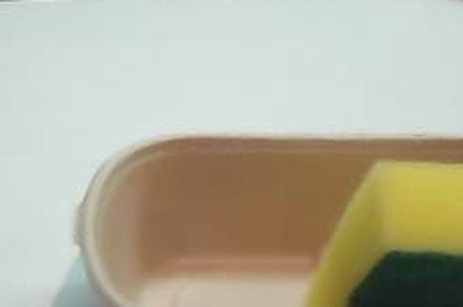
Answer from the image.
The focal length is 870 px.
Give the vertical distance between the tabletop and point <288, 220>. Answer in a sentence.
It's 2.0 centimetres up.

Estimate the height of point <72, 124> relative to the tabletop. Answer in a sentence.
Its height is 0.0 centimetres.

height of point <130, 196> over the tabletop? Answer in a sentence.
Its height is 3.8 centimetres.

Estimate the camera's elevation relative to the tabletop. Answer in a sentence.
It's 21.9 centimetres up.

